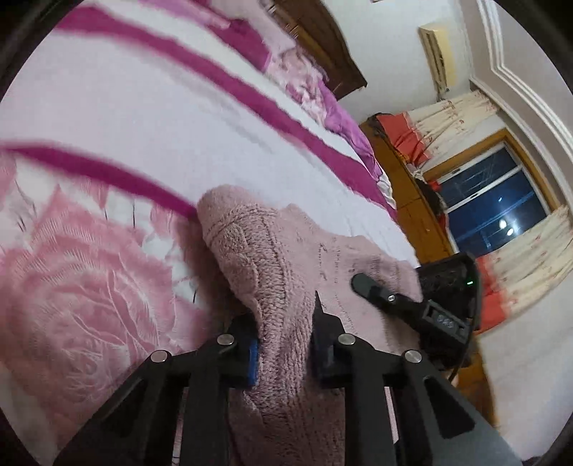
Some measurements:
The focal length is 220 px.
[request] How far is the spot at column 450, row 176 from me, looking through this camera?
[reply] 186.5 cm.
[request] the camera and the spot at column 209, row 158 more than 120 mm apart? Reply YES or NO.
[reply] YES.
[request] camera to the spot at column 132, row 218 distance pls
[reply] 9.8 cm.
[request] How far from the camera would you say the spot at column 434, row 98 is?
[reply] 176.4 cm.
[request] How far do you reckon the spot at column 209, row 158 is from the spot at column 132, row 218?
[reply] 9.4 cm.
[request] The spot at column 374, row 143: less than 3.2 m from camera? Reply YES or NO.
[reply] YES.
